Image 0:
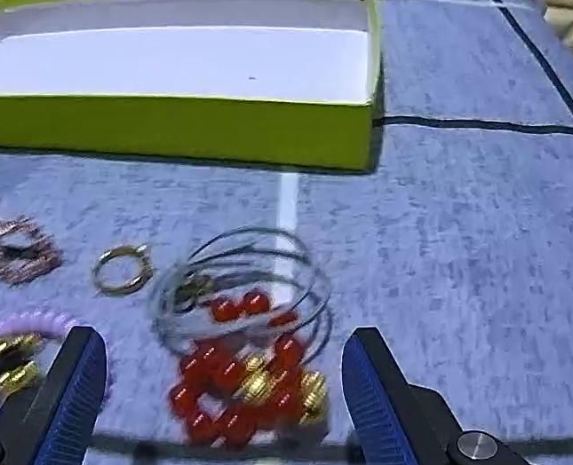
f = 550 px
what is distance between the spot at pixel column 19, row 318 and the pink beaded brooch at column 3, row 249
4.1 centimetres
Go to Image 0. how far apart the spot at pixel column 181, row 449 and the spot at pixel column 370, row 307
7.7 centimetres
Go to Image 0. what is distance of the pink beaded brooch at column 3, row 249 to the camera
19.9 centimetres
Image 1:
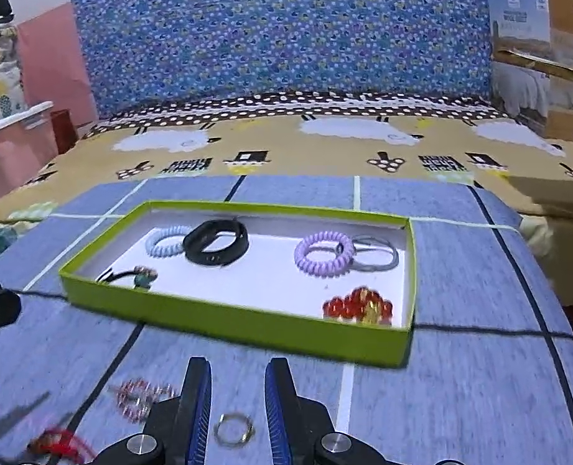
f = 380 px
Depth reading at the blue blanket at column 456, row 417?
18.8 centimetres
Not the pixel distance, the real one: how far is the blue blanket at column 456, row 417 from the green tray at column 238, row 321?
15.0 centimetres
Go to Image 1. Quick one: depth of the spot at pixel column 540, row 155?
86.4 centimetres
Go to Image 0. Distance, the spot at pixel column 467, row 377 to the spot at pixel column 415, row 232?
6.5 centimetres
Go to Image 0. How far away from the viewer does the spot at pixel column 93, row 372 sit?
10.7 centimetres
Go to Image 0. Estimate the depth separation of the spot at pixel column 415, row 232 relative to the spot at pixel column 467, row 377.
4.6 centimetres
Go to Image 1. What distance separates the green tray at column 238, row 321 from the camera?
24.2 centimetres
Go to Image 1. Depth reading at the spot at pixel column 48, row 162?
104.4 centimetres
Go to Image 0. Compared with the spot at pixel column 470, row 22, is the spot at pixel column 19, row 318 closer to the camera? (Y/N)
Y
